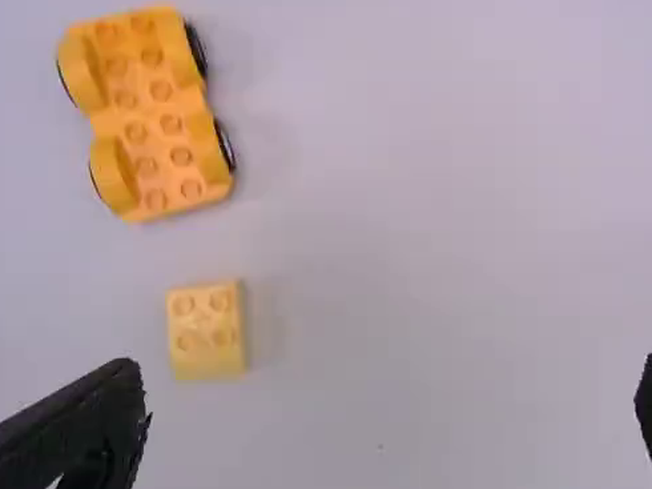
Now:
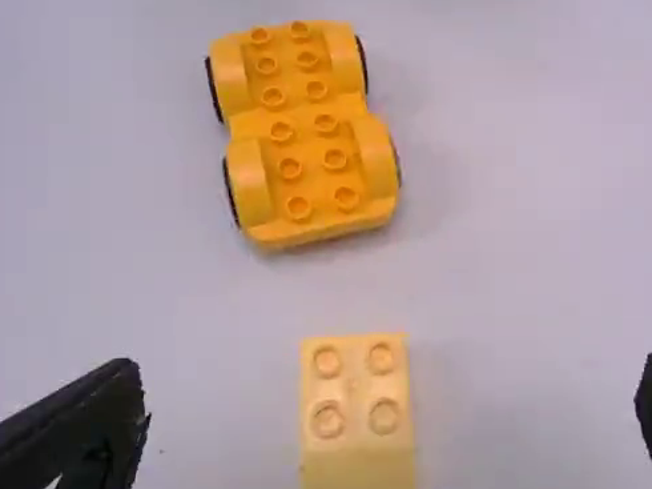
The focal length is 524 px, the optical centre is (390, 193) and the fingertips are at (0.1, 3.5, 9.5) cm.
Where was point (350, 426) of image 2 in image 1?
[200, 342]
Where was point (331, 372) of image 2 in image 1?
[187, 311]
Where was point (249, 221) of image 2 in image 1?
[117, 210]
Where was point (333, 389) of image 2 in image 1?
[188, 322]
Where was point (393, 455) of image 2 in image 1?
[228, 355]
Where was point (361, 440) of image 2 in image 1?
[207, 349]
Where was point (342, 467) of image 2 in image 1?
[197, 363]
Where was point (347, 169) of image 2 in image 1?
[189, 164]
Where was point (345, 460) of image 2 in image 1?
[198, 360]
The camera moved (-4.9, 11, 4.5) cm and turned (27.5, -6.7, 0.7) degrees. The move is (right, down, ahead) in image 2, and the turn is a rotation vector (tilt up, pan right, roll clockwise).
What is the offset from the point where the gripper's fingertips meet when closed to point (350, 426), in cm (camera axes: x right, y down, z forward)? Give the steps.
In image 1: (200, 342)
Lens distortion: small
Corrected for the turn = (200, 342) rotated by (-27.5, 6.7, -0.7) degrees = (224, 676)
Disparity in y = 676 - 426 = 250 px
Pixels from centre = 676 - 193 = 483 px
Depth = (focal length × move down - pixels from centre × move ahead) / disparity = (524 × 11 - 483 × 4.5) / 250 = (5764 - 2173.5) / 250 = 3590.5 / 250 = 14.4 cm
Right of the camera = (x - centre x) × depth / focal length = (350 - 390) × 14.4 / 524 = -1.1 cm
Down from the camera = (y - centre y) × depth / focal length = (426 - 193) × 14.4 / 524 = 6.4 cm
From the fingertips = (right, down, depth) - fingertips = (-1.1, 6.4, 14.4) - (0.1, 3.5, 9.5) = (-1.2, 2.9, 4.9) cm
Would closing now pinch that exact spot? no
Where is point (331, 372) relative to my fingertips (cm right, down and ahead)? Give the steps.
In image 1: (187, 311)
Lens distortion: small
Corrected for the turn = (187, 311) rotated by (-27.5, 6.7, -0.7) degrees = (215, 625)
Disparity in y = 625 - 372 = 253 px
Pixels from centre = 625 - 193 = 432 px
Depth = (focal length × move down - pixels from centre × move ahead) / disparity = (524 × 11 - 432 × 4.5) / 253 = (5764 - 1944) / 253 = 3820 / 253 = 15.1 cm
Right of the camera = (x - centre x) × depth / focal length = (331 - 390) × 15.1 / 524 = -1.7 cm
Down from the camera = (y - centre y) × depth / focal length = (372 - 193) × 15.1 / 524 = 5.2 cm
From the fingertips = (right, down, depth) - fingertips = (-1.7, 5.2, 15.1) - (0.1, 3.5, 9.5) = (-1.8, 1.7, 5.6) cm
Would closing now pinch that exact spot? no
